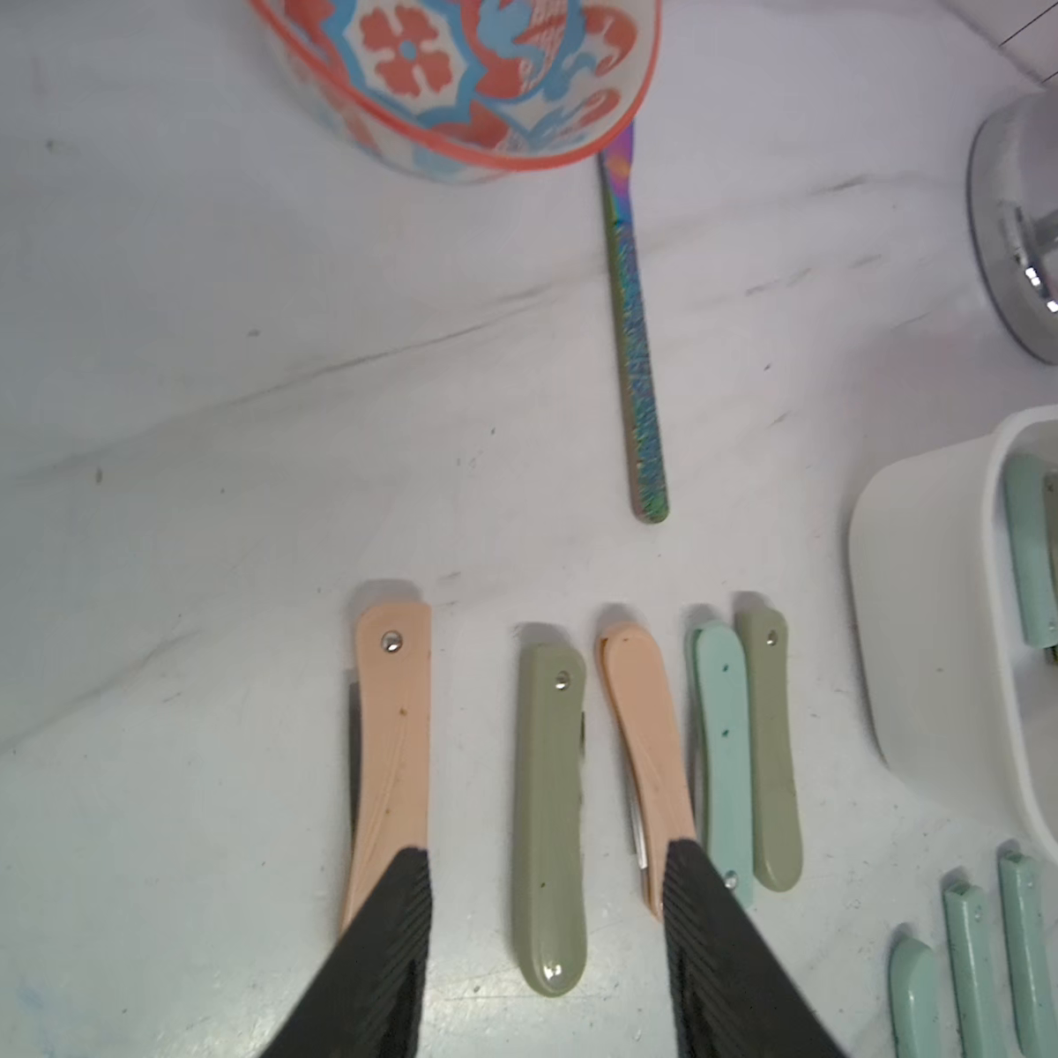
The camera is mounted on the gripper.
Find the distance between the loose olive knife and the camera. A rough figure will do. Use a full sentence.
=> The loose olive knife lies at roughly 19 cm from the camera.
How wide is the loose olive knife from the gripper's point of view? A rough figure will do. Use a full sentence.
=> The width of the loose olive knife is 2 cm.
